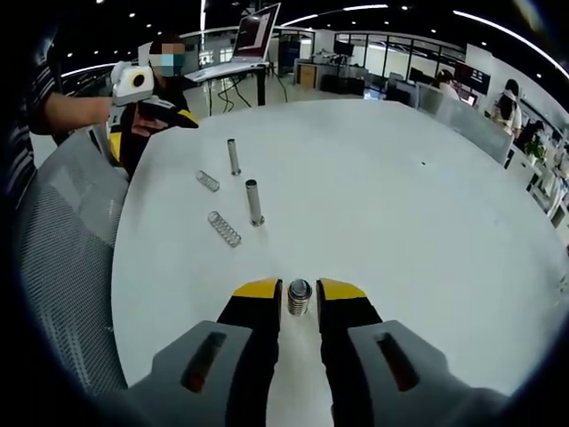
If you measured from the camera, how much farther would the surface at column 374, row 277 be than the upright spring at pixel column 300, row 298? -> 5.7 centimeters
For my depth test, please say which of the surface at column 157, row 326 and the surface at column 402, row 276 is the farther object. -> the surface at column 402, row 276
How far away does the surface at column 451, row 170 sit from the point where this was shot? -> 37.6 centimeters
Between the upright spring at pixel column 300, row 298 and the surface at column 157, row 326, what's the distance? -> 14.3 centimeters
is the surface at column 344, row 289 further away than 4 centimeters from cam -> yes
